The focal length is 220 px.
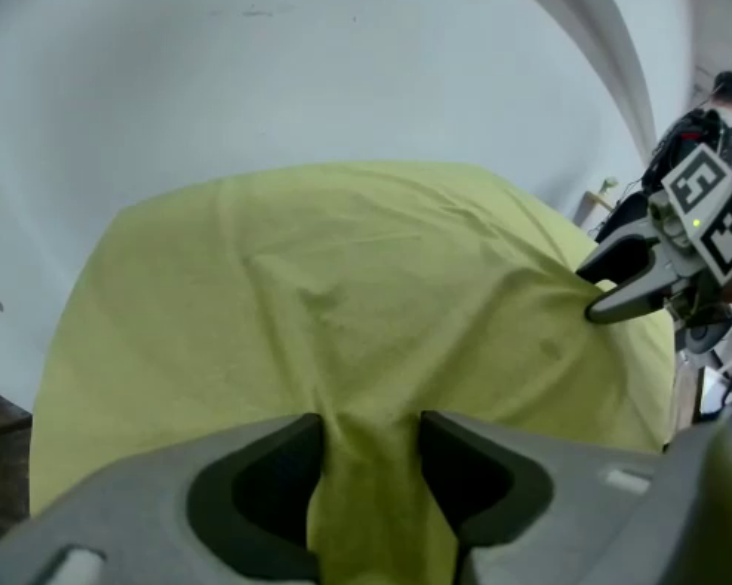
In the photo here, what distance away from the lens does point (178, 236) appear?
201mm

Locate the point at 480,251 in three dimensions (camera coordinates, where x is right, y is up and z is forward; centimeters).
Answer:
(12.5, 4.7, 22.7)

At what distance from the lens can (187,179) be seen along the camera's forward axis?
1.164 feet

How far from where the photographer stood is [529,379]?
0.13 meters

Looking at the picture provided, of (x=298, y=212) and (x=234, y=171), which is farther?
(x=234, y=171)

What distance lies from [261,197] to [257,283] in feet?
0.55

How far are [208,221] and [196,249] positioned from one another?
0.185 ft

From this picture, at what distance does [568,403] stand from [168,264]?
0.35 m

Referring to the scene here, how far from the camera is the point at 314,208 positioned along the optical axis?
256 mm

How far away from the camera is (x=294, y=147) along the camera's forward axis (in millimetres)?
414

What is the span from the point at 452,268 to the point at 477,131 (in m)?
0.62

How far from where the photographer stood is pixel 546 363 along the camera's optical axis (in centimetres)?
13.8

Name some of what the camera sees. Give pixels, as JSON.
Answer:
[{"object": "person", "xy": [709, 128]}]

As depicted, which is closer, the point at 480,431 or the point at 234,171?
the point at 480,431

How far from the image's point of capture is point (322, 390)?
113 mm

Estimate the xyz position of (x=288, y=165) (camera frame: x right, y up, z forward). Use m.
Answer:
(-0.165, 0.273, 0.434)

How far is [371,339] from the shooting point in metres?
0.14

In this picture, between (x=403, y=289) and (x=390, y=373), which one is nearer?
(x=390, y=373)
